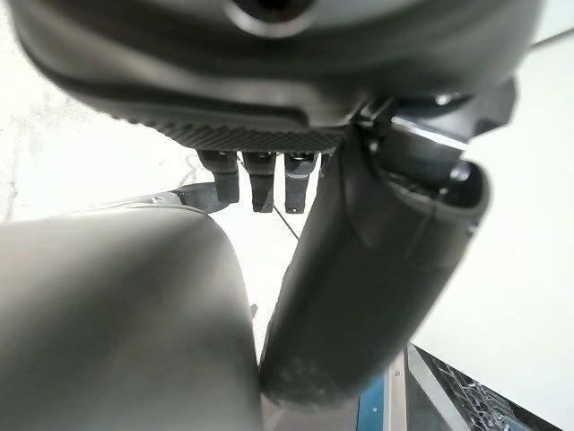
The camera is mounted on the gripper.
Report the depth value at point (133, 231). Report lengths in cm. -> 8.2
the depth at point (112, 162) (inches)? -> 24.1
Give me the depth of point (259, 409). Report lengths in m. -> 0.077
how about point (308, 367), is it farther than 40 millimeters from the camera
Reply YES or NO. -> YES
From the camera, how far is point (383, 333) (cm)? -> 6.2
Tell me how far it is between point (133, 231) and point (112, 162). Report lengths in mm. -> 666
